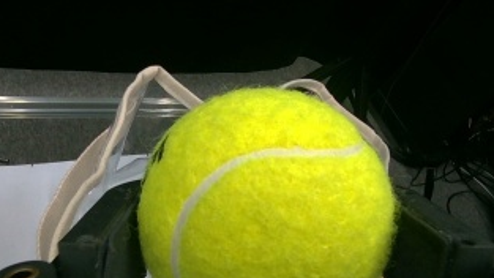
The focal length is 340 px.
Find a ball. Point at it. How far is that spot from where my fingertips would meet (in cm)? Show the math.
Where the fingertips would meet: at (256, 202), depth ≈ 11.2 cm
Ball: at (267, 215), depth ≈ 6.8 cm
Forward = object depth - fingertip depth = 6.8 - 11.2 = -4.4 cm
Right of the fingertips ≈ -0.1 cm
Down from the fingertips ≈ 0.0 cm
Straight-line distance = sqrt(forward^2 + right^2 + down^2) = sqrt((-4.4)^2 + (-0.1)^2 + 0.0^2) = 4.4 cm
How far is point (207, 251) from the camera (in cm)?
7.0
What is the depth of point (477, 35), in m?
1.128
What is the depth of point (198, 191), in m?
0.069
